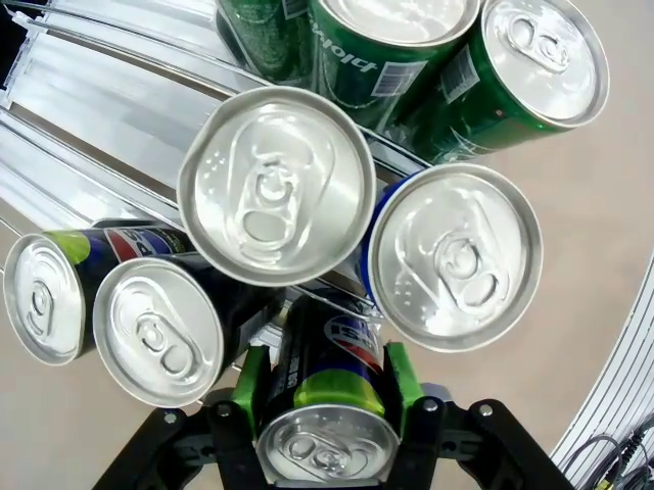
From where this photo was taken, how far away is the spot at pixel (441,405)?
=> 103 millimetres.
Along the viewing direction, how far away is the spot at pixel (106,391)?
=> 243 millimetres.
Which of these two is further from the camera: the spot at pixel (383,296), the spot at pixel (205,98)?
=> The spot at pixel (205,98).
